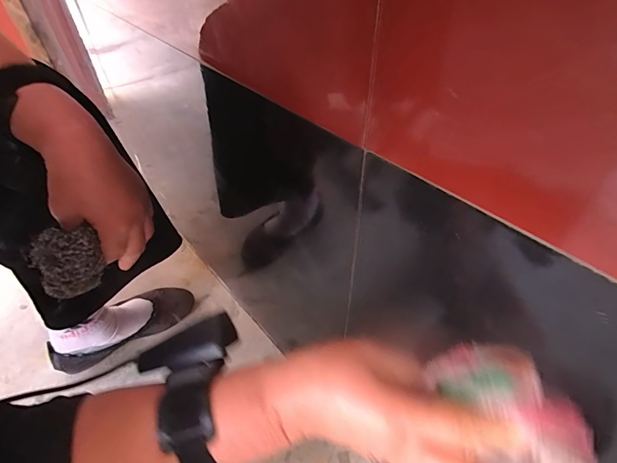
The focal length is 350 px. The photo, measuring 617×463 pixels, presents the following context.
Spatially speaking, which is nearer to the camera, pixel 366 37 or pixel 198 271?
pixel 366 37

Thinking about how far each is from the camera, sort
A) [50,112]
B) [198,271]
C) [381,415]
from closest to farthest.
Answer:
1. [381,415]
2. [50,112]
3. [198,271]

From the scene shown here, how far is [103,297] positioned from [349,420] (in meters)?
0.477

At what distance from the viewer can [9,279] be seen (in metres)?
0.720

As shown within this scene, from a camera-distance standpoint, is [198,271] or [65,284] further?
[198,271]

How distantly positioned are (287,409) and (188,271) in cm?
58.3

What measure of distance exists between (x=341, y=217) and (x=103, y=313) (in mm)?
446

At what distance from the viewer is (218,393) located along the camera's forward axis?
223mm

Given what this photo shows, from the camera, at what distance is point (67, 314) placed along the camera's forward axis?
532 mm

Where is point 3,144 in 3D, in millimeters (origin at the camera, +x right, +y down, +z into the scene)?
(-266, -76, 308)

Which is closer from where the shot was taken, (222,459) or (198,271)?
(222,459)

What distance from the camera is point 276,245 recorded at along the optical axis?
780 millimetres

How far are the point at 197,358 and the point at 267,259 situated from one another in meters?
0.540

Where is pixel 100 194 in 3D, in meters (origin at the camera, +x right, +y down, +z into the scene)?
(-0.181, -0.032, 0.306)

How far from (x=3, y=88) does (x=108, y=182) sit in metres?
0.102

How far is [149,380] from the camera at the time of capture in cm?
25.0

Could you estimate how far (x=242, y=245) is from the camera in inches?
31.33

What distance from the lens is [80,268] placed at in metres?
0.317

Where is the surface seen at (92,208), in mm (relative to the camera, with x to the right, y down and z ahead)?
(-190, -20, 310)

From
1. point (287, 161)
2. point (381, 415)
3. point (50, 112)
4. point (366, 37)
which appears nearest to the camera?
point (366, 37)

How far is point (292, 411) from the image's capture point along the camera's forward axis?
0.722 ft

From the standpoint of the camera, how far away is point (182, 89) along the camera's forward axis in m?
1.516

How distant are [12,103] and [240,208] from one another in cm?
35.4
